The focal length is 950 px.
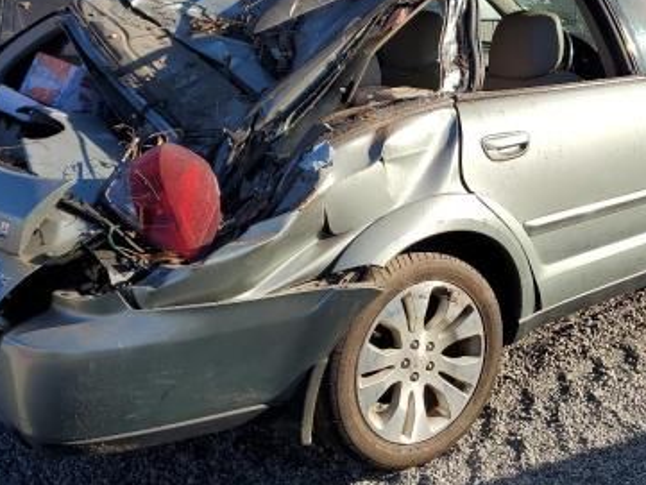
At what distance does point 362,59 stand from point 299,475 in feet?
4.74

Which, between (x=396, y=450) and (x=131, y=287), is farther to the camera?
(x=396, y=450)

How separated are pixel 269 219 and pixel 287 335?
0.35 meters

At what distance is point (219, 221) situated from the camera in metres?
2.84

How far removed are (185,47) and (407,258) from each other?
136cm

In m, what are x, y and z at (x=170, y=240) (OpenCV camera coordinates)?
(-0.43, -0.01, 2.76)

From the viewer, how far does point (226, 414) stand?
2.90m

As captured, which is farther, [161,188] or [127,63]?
[127,63]

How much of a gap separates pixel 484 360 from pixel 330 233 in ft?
2.66

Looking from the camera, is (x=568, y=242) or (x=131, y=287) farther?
(x=568, y=242)

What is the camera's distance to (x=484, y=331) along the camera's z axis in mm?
3296

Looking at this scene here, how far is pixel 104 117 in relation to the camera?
3.81 metres

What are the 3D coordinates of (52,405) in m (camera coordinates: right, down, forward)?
(-0.74, 0.44, 2.70)

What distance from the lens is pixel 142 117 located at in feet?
11.5

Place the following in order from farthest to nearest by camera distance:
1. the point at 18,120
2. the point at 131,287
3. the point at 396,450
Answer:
the point at 18,120 → the point at 396,450 → the point at 131,287

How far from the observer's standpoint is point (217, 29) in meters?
3.92

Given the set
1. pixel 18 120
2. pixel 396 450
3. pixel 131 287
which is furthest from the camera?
pixel 18 120

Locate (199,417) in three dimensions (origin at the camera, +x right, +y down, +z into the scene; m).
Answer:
(-0.36, 0.52, 2.87)

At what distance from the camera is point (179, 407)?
2821mm

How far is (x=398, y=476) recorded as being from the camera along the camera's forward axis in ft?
10.7

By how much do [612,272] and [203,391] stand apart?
1754 mm

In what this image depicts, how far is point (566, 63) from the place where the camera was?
148 inches

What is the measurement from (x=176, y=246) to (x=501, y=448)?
1424 mm
